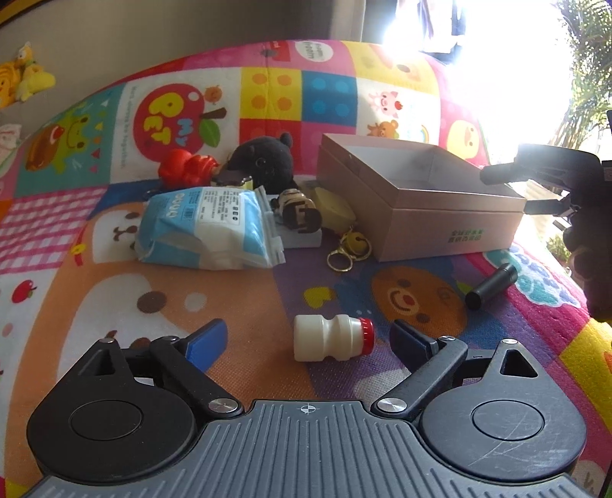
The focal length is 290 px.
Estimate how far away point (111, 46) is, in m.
0.746
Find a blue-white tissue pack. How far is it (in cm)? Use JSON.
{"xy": [206, 230], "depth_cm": 19.3}
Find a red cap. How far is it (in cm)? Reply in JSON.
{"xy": [367, 336], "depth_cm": 14.6}
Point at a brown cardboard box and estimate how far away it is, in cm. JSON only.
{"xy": [420, 214], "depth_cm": 22.7}
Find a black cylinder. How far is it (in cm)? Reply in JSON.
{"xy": [491, 285], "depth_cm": 20.2}
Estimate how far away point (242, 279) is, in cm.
20.9
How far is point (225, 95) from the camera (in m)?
0.377
